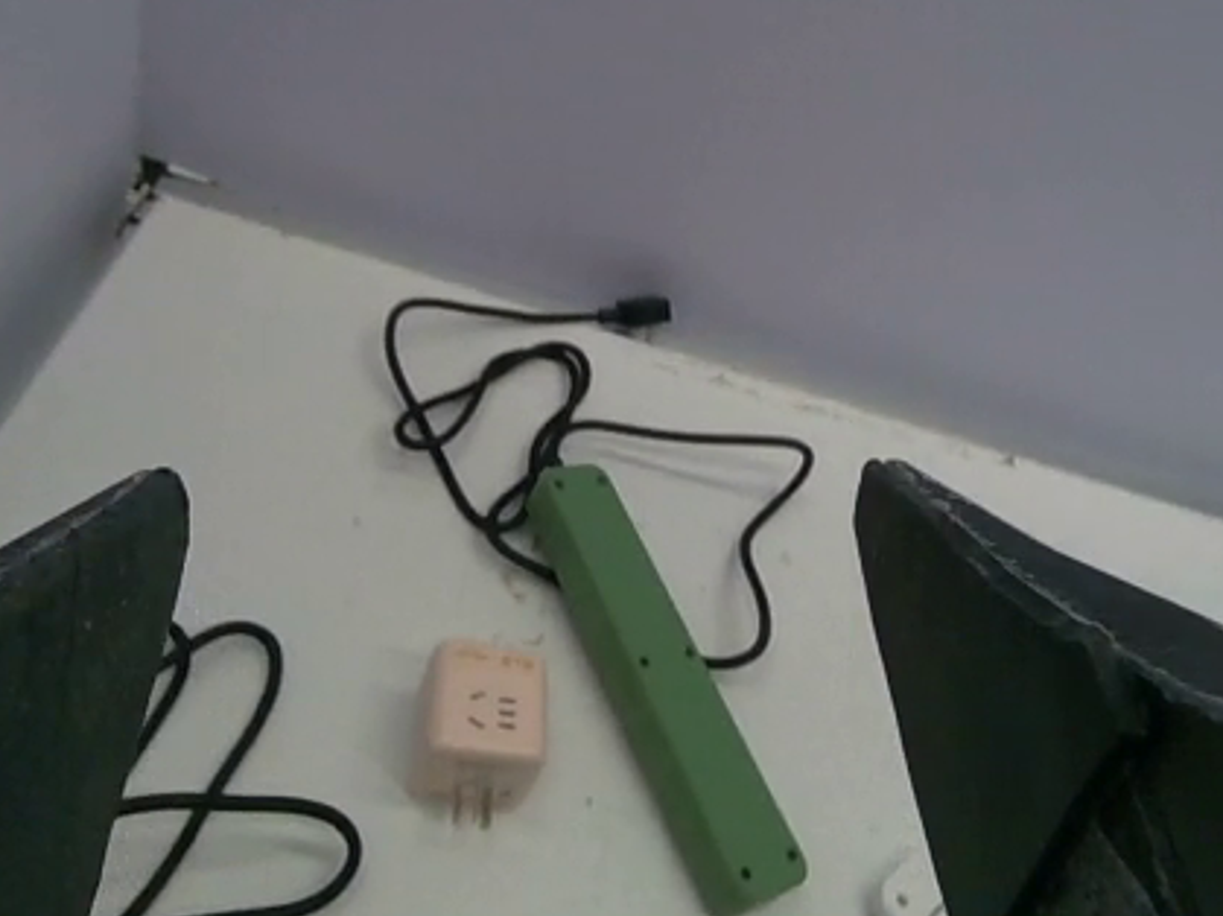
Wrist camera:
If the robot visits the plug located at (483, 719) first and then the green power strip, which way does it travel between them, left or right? right
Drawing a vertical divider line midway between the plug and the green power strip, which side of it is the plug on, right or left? left
